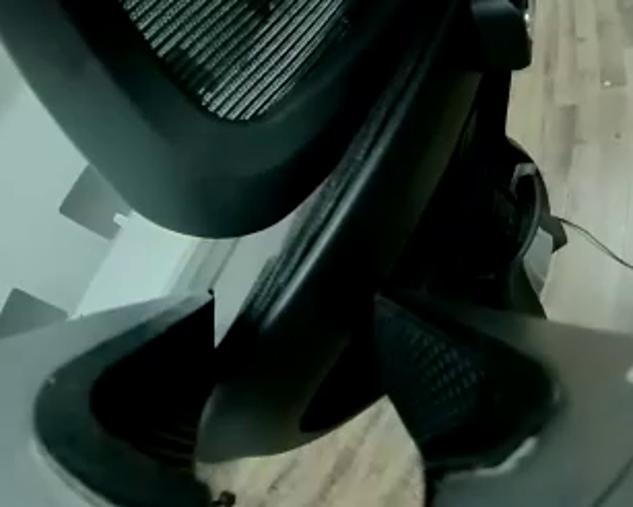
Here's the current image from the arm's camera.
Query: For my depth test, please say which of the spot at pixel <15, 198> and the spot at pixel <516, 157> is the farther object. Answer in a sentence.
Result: Of the spot at pixel <15, 198> and the spot at pixel <516, 157>, the more distant from the viewpoint is the spot at pixel <15, 198>.
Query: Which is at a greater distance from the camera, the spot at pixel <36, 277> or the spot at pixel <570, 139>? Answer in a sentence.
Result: In terms of distance to the camera, between the spot at pixel <36, 277> and the spot at pixel <570, 139> the larger belongs to the spot at pixel <36, 277>.
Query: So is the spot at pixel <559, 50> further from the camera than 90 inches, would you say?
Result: No
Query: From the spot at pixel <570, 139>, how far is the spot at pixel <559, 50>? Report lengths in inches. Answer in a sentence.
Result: A string stretched from the spot at pixel <570, 139> to the spot at pixel <559, 50> would measure 18.6 inches.
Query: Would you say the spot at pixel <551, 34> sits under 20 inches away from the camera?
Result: No
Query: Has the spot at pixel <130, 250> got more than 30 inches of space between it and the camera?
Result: Yes
